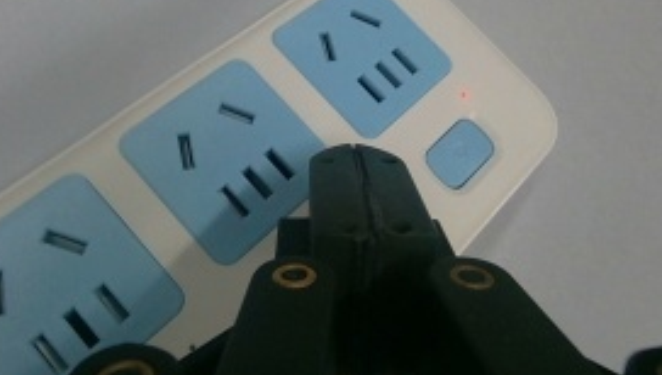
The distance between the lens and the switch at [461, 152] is 5.0 inches.
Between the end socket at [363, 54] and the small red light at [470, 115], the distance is 1.2 inches.
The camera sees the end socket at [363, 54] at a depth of 5.0 inches.
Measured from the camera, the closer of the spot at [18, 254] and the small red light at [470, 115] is the spot at [18, 254].
